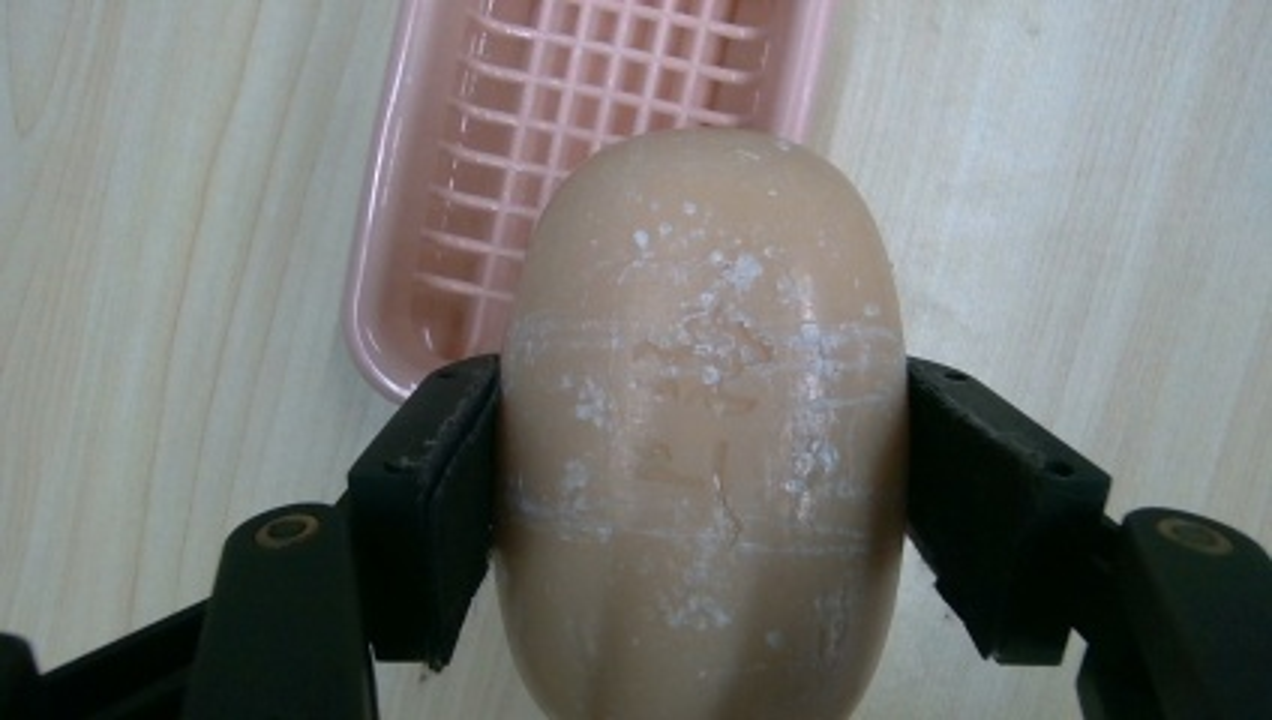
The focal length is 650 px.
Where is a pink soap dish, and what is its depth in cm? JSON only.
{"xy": [526, 82], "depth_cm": 15.1}
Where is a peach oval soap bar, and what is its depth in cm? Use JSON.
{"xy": [703, 418], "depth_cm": 7.1}
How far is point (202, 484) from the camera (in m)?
0.17
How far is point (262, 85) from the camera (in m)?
0.16
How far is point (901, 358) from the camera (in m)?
0.08
